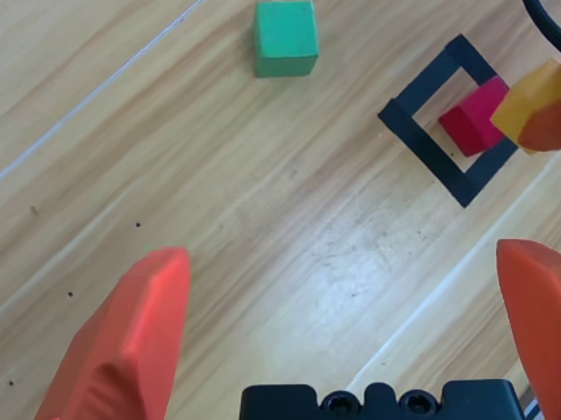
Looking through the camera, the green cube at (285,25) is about 35.8 centimeters away.
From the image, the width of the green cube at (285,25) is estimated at 4.3 centimeters.
